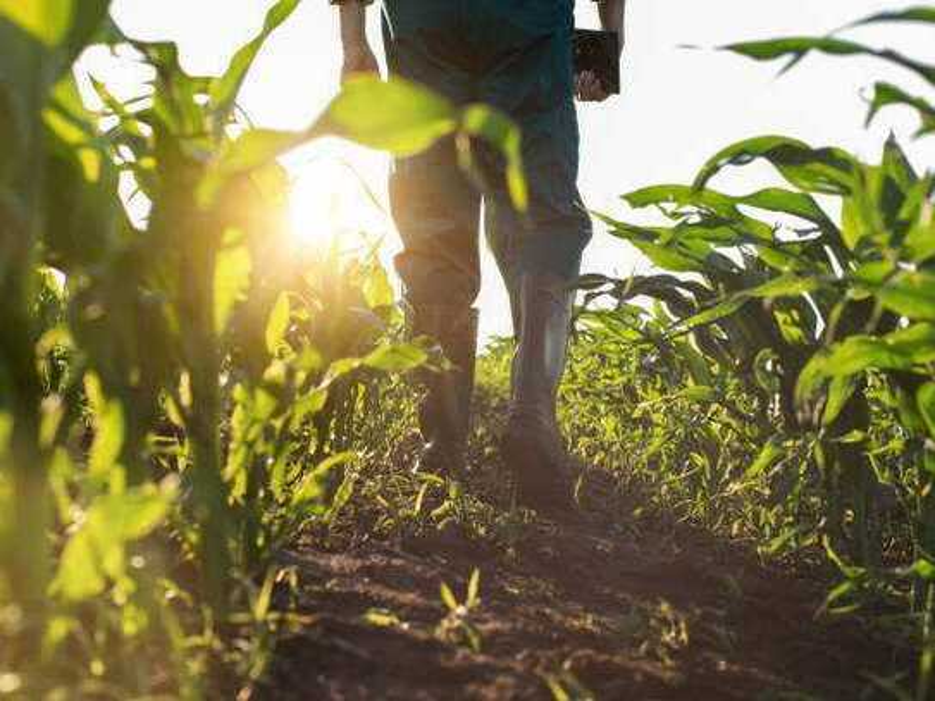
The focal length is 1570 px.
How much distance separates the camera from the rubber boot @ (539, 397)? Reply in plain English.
Depth: 2.4 m.
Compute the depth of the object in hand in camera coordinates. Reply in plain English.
2.8 m, roughly.
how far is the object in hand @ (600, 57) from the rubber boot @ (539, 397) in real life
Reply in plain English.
approx 0.7 m
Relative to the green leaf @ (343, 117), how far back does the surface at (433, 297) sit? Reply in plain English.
Just about 1.2 m.
